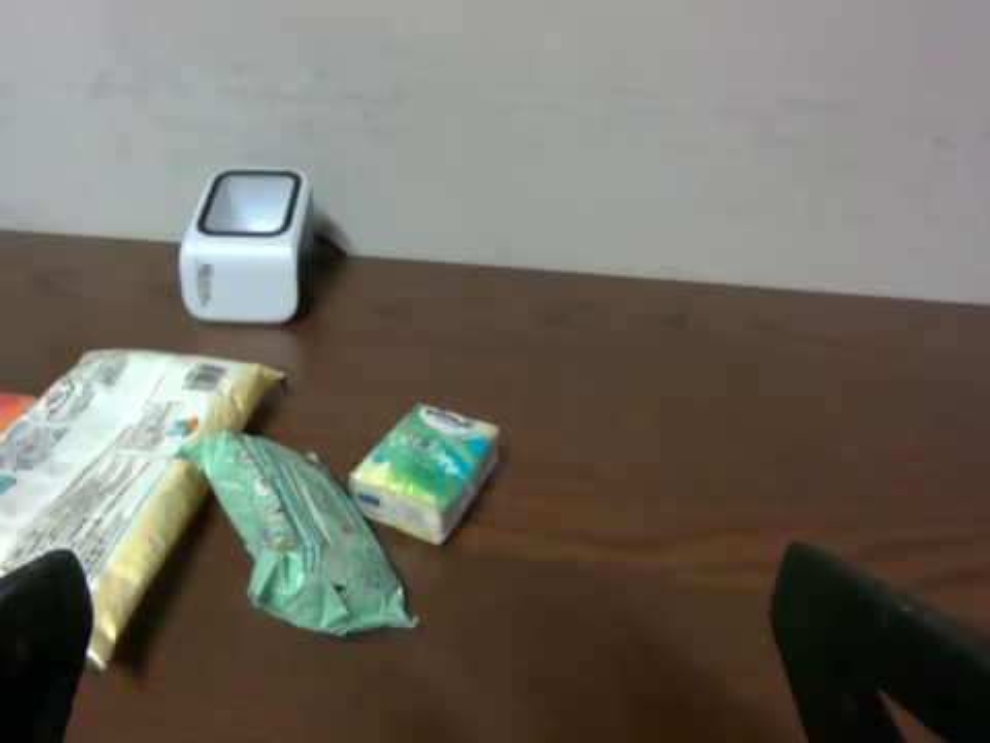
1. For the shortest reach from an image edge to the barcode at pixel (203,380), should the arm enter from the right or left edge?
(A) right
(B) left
(B) left
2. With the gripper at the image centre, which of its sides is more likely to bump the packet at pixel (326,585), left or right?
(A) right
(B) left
(B) left
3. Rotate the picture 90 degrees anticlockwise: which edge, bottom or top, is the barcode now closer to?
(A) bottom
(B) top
(A) bottom
